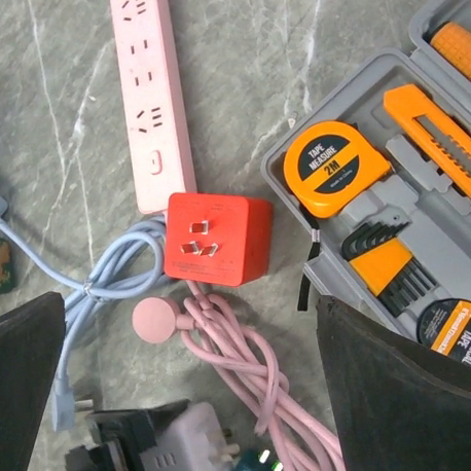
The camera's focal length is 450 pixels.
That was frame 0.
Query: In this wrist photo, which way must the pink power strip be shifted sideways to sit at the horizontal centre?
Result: Right.
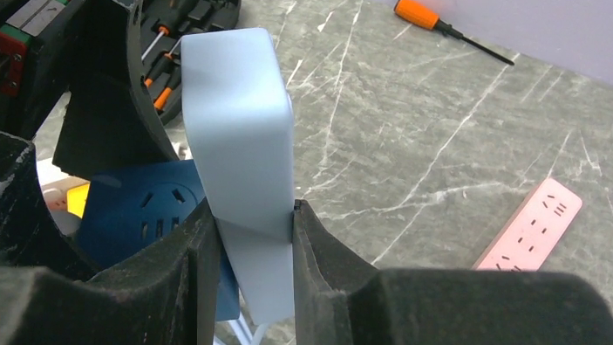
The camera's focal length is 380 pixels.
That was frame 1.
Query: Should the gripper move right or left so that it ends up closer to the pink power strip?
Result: Right.
